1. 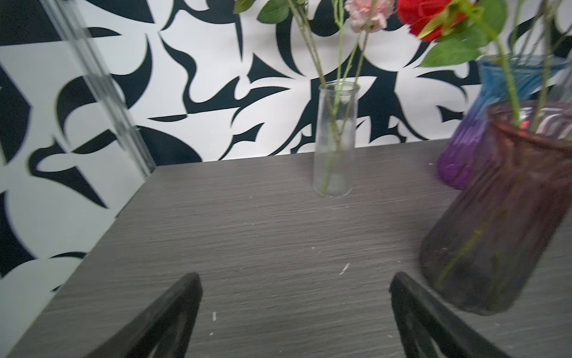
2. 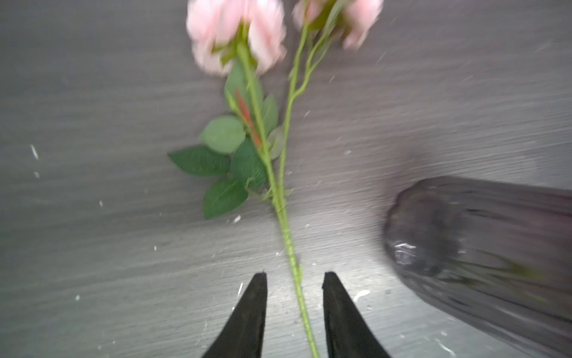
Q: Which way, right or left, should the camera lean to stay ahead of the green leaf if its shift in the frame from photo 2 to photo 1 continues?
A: Right
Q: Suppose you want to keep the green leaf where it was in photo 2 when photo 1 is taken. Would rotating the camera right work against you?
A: No
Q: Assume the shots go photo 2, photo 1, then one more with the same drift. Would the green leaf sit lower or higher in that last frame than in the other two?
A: Higher
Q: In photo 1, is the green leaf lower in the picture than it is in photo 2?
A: No
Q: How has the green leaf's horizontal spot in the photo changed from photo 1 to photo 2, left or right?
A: Left
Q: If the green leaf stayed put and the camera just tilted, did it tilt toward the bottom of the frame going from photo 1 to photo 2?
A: No
